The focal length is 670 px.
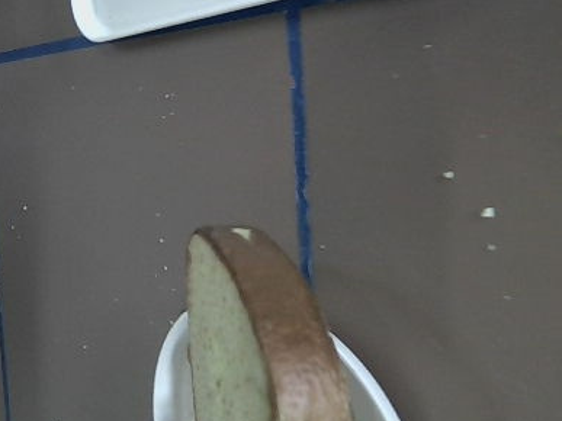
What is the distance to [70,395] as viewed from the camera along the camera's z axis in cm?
58.8

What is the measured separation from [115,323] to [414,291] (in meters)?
0.272

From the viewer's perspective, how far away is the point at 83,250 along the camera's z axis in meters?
0.540

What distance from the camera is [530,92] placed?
28.6 cm

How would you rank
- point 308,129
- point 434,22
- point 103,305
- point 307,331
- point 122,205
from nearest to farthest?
point 307,331, point 434,22, point 308,129, point 122,205, point 103,305

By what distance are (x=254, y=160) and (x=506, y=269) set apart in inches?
6.13

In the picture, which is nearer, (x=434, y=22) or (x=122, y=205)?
(x=434, y=22)

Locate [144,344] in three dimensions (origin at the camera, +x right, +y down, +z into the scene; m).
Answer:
(-0.102, 0.100, 0.501)

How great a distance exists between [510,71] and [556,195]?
0.180 feet

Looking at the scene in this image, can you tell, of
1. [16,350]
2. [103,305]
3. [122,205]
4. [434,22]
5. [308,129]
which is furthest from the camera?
[16,350]

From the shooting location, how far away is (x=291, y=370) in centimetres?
14.9

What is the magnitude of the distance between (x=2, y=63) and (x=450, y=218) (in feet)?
1.492

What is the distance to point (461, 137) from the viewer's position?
309 mm

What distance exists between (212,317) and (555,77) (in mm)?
179

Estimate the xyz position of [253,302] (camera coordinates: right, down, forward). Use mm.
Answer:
(-7, 22, 161)

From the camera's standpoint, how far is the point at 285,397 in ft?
0.477

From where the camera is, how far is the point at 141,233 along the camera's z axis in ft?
1.588

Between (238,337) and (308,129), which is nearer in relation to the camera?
(238,337)

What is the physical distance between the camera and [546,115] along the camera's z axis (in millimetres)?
283

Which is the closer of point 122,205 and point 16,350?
point 122,205

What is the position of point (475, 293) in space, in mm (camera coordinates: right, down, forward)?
(88, 38, 318)

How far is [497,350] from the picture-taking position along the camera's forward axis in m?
0.315

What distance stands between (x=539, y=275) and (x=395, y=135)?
90 millimetres
